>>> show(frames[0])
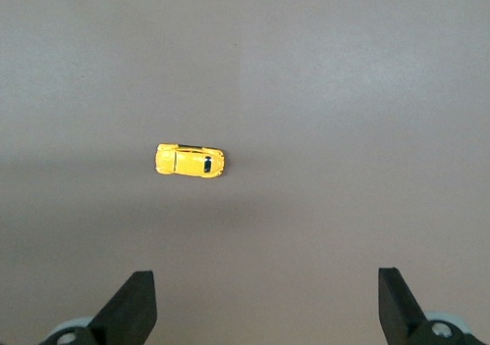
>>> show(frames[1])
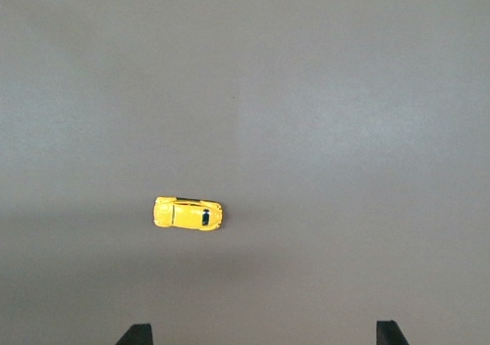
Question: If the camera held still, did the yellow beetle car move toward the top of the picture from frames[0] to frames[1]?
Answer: No

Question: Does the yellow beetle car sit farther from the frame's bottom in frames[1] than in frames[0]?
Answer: No

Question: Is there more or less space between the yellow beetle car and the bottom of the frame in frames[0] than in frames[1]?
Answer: More

